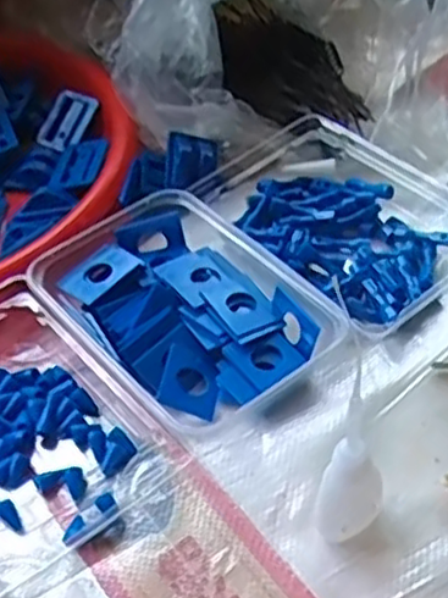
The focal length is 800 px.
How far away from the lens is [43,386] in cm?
45.3

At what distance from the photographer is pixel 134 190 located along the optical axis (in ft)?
1.77

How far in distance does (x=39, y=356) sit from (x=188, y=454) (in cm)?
11.8

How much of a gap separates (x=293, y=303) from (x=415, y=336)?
0.259 feet

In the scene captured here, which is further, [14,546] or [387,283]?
[387,283]

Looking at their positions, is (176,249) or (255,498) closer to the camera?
(255,498)

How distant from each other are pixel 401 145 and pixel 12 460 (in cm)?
31.6

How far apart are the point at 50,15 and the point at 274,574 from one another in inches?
18.82

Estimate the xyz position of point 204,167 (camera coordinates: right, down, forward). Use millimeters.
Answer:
(-12, -86, 557)

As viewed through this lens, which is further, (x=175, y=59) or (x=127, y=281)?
(x=175, y=59)

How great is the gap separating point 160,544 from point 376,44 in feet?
1.27

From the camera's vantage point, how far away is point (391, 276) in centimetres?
47.8

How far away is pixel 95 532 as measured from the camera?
0.39 metres

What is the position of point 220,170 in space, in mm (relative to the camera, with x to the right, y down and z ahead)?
(-2, -89, 586)

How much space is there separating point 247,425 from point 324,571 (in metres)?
0.10

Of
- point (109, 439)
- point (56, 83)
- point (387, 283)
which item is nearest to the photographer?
point (109, 439)

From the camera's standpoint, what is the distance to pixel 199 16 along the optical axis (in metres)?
0.56

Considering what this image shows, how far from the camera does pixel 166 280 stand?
1.561ft

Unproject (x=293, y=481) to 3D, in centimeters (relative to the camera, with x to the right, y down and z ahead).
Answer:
(3.5, 9.2, 39.6)

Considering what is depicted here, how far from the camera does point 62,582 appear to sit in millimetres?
373

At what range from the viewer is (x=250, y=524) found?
0.38 m

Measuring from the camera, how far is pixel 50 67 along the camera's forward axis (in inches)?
25.30

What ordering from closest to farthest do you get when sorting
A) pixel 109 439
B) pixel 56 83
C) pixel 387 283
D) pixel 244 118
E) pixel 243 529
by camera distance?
1. pixel 243 529
2. pixel 109 439
3. pixel 387 283
4. pixel 244 118
5. pixel 56 83
